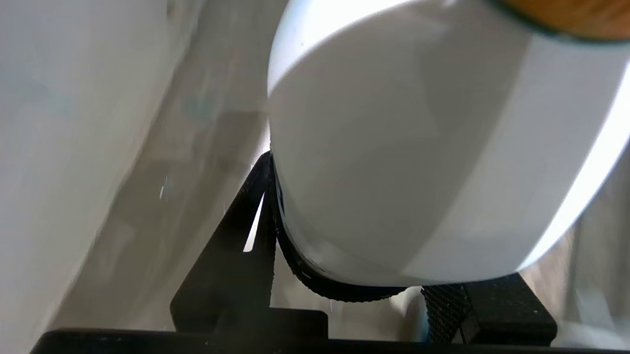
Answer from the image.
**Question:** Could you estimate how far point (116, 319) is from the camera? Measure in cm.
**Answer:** 23.2 cm

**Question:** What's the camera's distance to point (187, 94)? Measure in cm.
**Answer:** 26.9 cm

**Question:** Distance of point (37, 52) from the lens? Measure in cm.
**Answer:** 15.3 cm

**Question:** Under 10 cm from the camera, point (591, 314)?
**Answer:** no

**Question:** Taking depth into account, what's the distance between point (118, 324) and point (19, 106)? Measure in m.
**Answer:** 0.163 m

